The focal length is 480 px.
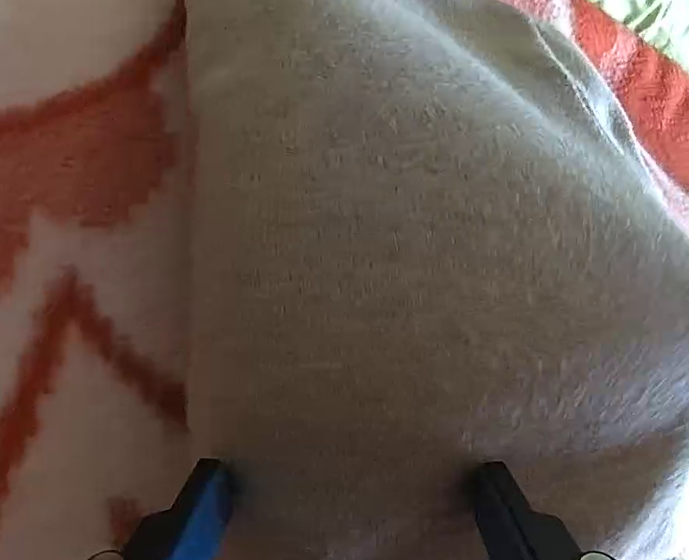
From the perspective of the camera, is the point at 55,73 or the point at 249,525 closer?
the point at 249,525

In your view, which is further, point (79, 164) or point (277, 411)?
point (79, 164)

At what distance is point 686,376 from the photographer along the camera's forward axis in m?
0.133

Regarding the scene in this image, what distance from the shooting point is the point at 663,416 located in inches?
5.14

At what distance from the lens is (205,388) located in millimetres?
126

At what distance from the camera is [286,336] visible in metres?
0.125

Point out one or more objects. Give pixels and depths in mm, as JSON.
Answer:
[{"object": "small grey fleecy garment", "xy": [425, 256], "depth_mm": 131}]

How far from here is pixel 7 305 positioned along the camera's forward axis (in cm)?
13.3

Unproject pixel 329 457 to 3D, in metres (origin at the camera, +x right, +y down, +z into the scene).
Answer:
(-0.004, 0.045, 0.116)

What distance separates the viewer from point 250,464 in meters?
0.117

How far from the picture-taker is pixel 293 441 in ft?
0.386

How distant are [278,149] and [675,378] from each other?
14.7 centimetres

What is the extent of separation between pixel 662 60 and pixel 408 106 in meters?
0.428

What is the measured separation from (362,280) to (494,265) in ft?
0.124

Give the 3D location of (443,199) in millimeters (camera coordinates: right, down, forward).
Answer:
(28, -23, 136)

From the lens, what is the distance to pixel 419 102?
5.67 inches

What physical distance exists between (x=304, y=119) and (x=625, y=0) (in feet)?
1.216

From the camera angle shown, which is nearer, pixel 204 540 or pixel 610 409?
pixel 204 540
